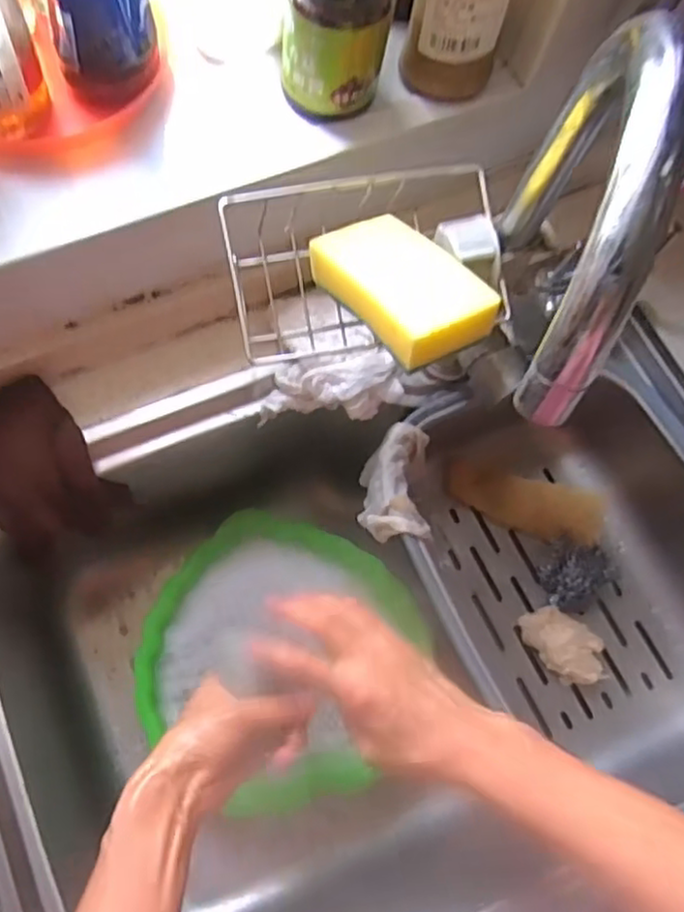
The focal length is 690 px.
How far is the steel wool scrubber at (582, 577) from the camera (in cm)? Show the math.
Endpoints: (537, 575), (616, 575)
Actual size ≈ 6.9 cm
Apparent size = 616 - 537 = 79 px
Distance = focal length · actual size / apparent size = 690 · 6.9 / 79 = 60.3 cm
